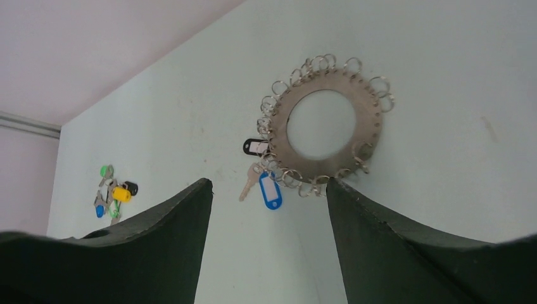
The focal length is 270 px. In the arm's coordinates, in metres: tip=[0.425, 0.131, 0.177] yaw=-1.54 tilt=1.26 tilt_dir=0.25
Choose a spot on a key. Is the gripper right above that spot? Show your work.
Key: pixel (254, 171)
Going straight down, the gripper lands at: (359, 210)
Gap right in the image ≈ -0.128 m
Gap up in the image ≈ 0.057 m
Image right, in the arm's axes = (cos(yaw), sin(yaw)) = (cos(-1.54), sin(-1.54)) = (0.031, -1.000)
Image up, in the arm's axes = (-sin(yaw), cos(yaw)) = (1.000, 0.031)
Move = gap right × image right + gap up × image up = -0.128 × (0.031, -1.000) + 0.057 × (1.000, 0.031) = (0.053, 0.130) m
Goal = tip + move = (0.425, 0.131) + (0.053, 0.130) = (0.478, 0.261) m
Distance to move = √(0.053² + 0.130²) = 0.140 m
Lined up (within 0.02 m)? 0.140 ≥ 0.02, so no
